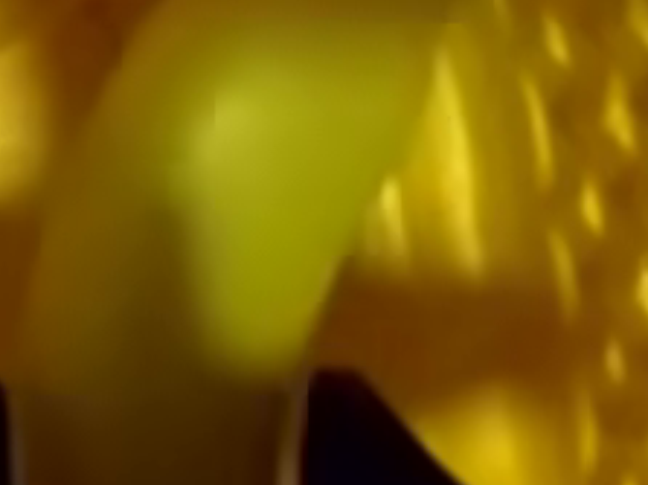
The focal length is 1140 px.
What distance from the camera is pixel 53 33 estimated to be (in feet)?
0.634

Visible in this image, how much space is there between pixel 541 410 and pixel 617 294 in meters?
0.034

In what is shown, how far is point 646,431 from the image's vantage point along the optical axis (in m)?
0.192

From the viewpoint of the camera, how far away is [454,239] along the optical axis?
8.38 inches

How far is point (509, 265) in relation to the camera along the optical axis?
0.212m

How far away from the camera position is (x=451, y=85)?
0.678 feet

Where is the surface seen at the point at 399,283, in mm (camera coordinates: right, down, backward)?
(14, 8, -213)

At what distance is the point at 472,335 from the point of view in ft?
0.706

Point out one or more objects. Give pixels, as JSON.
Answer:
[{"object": "banana", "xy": [228, 204]}]

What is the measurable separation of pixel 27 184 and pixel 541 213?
0.093 meters

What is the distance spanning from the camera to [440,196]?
0.211 m

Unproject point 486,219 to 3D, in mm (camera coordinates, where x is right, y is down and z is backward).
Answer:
(31, -4, -212)

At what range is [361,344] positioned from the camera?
0.213 m
